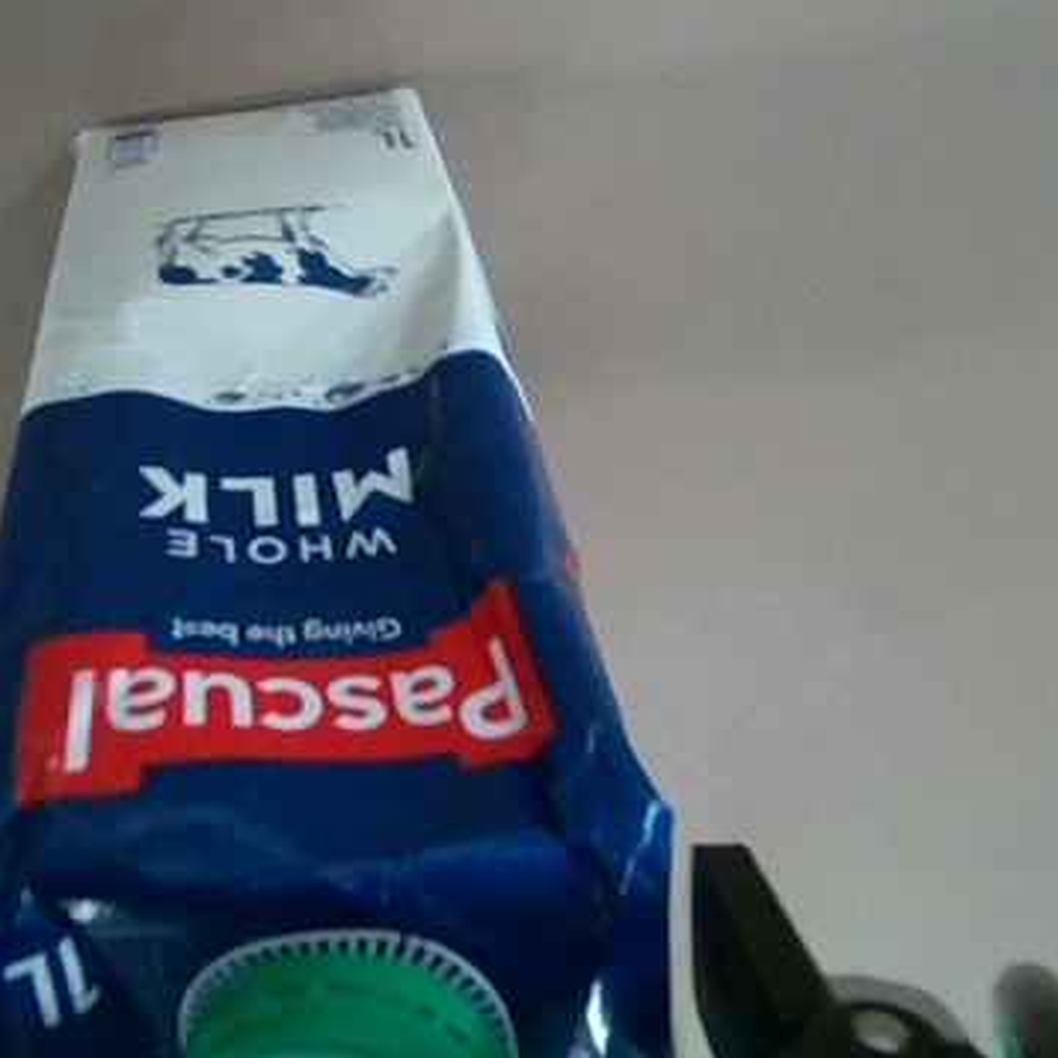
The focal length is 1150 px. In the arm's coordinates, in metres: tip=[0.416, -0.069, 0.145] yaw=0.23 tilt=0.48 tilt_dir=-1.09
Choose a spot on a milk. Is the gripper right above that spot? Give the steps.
Milk: at (291, 626)
Going straight down, the gripper lands at: (301, 361)
Offset right in the picture ~ -0.005 m
Offset up in the picture ~ 0.050 m (as if seen from straight overhead; perspective puts the point's pixel below the landing spot)
Picture right, in the arm's axes = (cos(yaw), sin(yaw)) = (cos(0.23), sin(0.23)) = (0.974, 0.228)
Picture up, in the arm's axes = (-sin(yaw), cos(yaw)) = (-0.228, 0.974)
Move = offset right * picture right + offset up * picture up = -0.005 * (0.974, 0.228) + 0.050 * (-0.228, 0.974) = (-0.016, 0.048) m
New position = tip + move = (0.416, -0.069) + (-0.016, 0.048) = (0.400, -0.021) m
Distance to move = sqrt((-0.016)**2 + 0.048**2) = 0.051 m
Lined up (within 0.02 m)? 0.051 >= 0.02, so no
